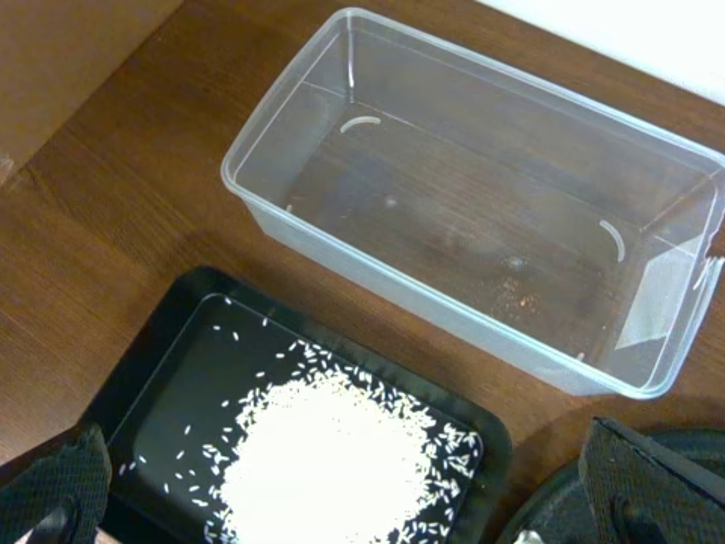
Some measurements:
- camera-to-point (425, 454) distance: 36.1 cm
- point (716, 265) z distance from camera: 30.7 cm
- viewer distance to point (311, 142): 44.6 cm
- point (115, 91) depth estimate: 48.5 cm
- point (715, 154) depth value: 33.4 cm
